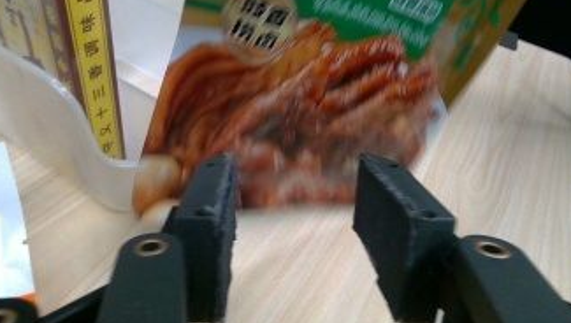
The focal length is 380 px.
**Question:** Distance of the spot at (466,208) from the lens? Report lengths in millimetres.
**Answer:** 262mm

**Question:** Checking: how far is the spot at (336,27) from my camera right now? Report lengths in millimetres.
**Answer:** 153mm

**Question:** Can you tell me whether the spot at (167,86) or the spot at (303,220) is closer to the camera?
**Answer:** The spot at (167,86)

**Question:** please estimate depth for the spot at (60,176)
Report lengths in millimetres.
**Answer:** 213mm

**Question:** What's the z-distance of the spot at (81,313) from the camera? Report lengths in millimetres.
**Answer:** 62mm

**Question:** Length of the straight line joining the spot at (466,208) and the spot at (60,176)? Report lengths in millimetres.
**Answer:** 258mm

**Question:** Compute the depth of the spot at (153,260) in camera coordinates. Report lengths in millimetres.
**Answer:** 64mm

